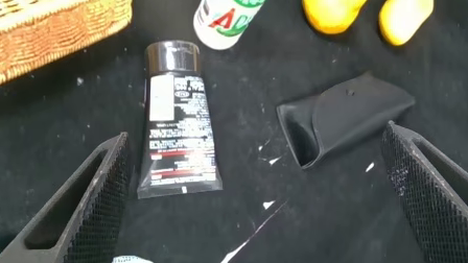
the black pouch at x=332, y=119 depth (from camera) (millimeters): 353
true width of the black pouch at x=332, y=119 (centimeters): 6.4
